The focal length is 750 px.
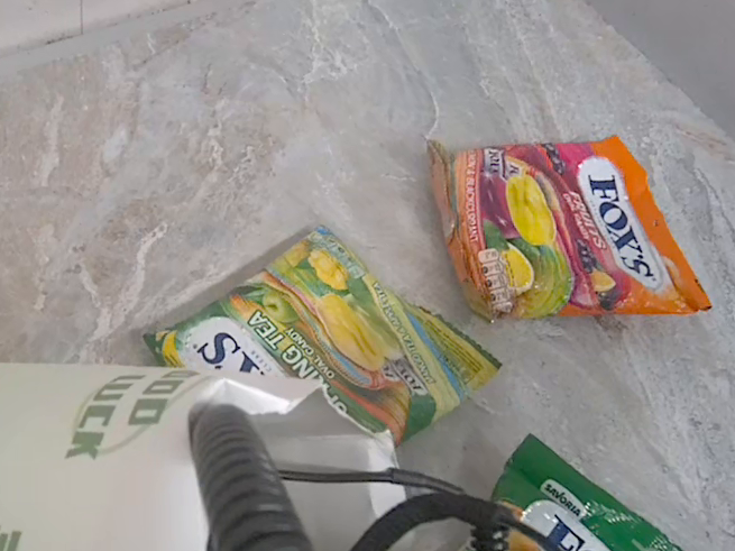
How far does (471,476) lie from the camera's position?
44.2cm

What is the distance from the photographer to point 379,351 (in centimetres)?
44.4

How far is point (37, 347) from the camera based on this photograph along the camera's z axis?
392 mm

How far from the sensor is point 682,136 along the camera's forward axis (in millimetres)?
674

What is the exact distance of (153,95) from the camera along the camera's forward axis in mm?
526

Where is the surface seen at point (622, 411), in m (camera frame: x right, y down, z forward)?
(0.144, 0.081, 0.503)

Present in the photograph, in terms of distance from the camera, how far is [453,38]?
26.02 inches

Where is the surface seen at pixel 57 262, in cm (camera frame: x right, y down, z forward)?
(-18.9, -0.8, 42.7)

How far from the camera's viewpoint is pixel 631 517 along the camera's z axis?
1.388 ft

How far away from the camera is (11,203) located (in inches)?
17.28

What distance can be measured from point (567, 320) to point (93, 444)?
43.7 cm

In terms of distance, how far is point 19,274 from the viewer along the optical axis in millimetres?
413

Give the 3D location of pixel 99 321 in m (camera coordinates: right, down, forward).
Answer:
(-0.158, 0.025, 0.414)

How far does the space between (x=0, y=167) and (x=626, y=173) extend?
1.397 feet
